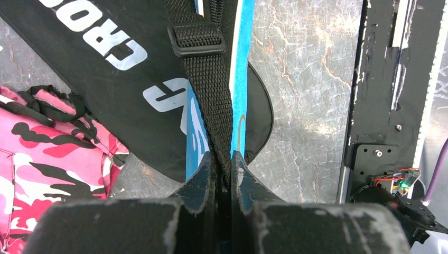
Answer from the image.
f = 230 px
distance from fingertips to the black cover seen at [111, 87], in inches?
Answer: 10.4
